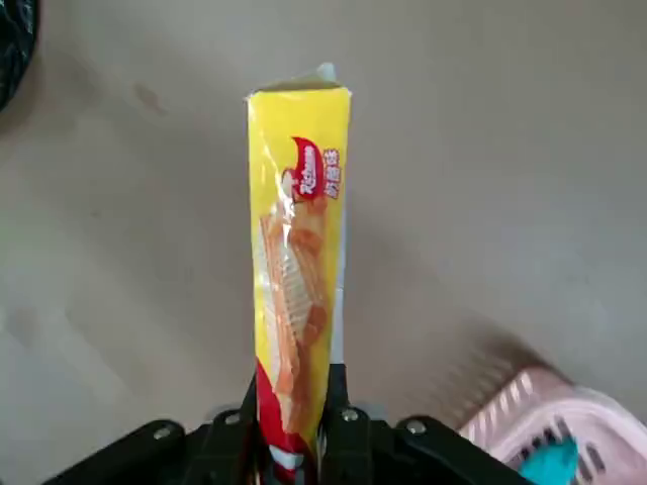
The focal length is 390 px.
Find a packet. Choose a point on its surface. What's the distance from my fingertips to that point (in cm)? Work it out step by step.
Where the fingertips would meet: pixel (303, 381), depth ≈ 15.6 cm
Packet: pixel (297, 121), depth ≈ 9.7 cm
Forward = object depth - fingertip depth = 9.7 - 15.6 = -5.9 cm
Right of the fingertips ≈ 0.2 cm
Down from the fingertips ≈ -8.5 cm
Distance = √(forward² + right² + down²) = √((-5.9)² + 0.2² + (-8.5)²) = 10.3 cm
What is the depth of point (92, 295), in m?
0.640
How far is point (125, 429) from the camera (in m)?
0.624
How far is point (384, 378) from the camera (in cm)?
50.5
